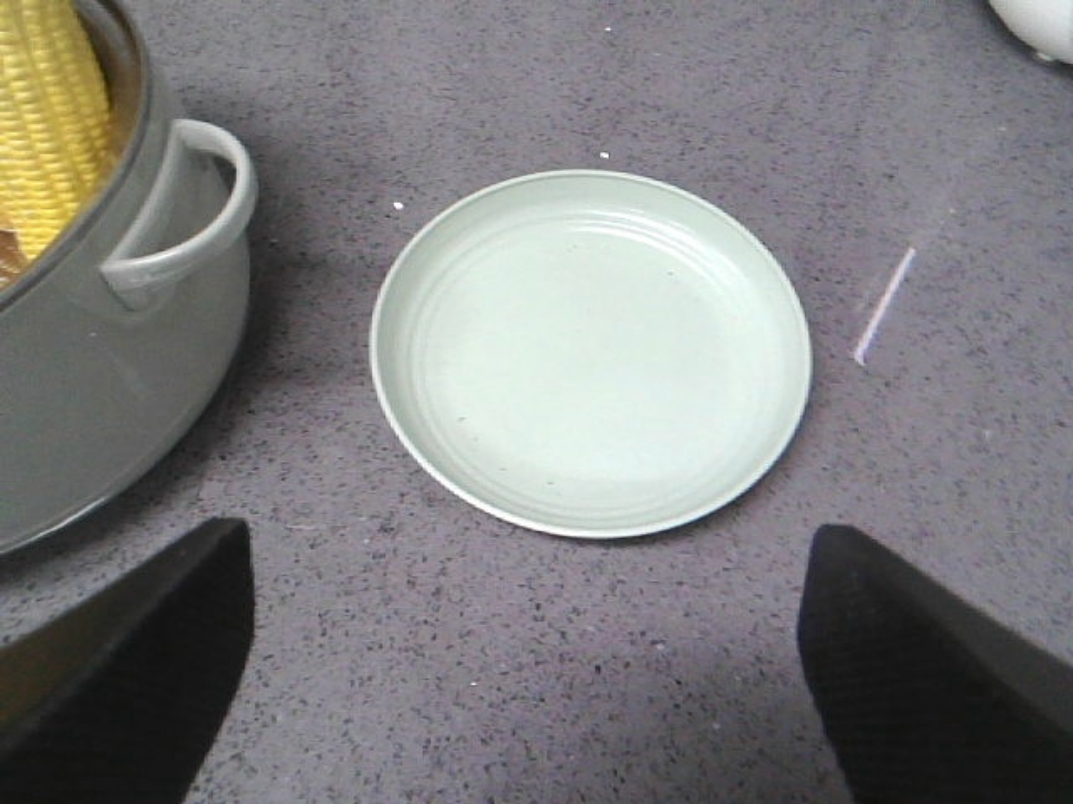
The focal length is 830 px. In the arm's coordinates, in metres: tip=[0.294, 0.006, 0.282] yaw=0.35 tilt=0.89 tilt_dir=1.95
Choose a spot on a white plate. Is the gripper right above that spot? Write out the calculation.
White plate: pixel (590, 342)
Spot straight below the gripper: (539, 751)
Gap right in the image ≈ 0.022 m
Gap up in the image ≈ 0.177 m
Image right, in the arm's axes = (cos(yaw), sin(yaw)) = (cos(0.35), sin(0.35)) = (0.939, 0.343)
Image up, in the arm's axes = (-sin(yaw), cos(yaw)) = (-0.343, 0.939)
Move = gap right * image right + gap up * image up = 0.022 * (0.939, 0.343) + 0.177 * (-0.343, 0.939) = (-0.040, 0.174) m
Target = tip + move = (0.294, 0.006) + (-0.040, 0.174) = (0.254, 0.180) m
Distance to move = sqrt((-0.040)^2 + 0.174^2) = 0.179 m
Lined up (within 0.02 m)? 0.179 >= 0.02, so no
